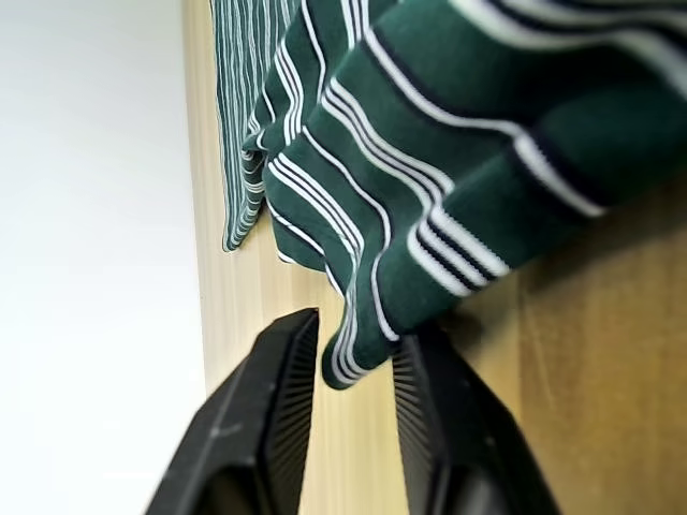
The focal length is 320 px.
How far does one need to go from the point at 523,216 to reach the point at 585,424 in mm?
48

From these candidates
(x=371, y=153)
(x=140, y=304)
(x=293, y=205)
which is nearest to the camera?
(x=371, y=153)

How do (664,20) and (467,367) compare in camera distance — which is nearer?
(664,20)

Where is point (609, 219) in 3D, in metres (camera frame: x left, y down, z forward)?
(-0.050, -0.011, 0.063)

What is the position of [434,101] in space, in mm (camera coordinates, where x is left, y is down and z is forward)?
(-17, -36, 65)

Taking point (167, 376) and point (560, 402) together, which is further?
point (167, 376)

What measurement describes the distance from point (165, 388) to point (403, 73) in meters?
0.66

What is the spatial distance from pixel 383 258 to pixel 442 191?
2.0 centimetres

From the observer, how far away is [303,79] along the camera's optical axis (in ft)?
0.43

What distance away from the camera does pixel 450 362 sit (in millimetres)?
65

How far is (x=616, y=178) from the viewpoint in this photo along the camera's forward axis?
51 mm

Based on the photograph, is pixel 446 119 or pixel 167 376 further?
pixel 167 376

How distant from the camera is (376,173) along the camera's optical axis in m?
0.09

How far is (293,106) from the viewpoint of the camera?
0.15 m

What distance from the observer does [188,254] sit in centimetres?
59.8

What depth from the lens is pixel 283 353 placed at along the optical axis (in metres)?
0.07

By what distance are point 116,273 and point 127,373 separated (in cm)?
17.2

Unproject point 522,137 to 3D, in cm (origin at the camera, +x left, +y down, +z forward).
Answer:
(-3.0, -2.4, 5.6)

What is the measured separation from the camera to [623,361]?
0.206ft

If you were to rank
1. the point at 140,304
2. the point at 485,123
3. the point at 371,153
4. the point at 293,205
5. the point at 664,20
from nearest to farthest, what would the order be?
the point at 664,20 → the point at 485,123 → the point at 371,153 → the point at 293,205 → the point at 140,304

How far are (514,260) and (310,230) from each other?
8.5 cm

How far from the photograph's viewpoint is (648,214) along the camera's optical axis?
58 mm

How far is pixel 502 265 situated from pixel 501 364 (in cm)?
3.2
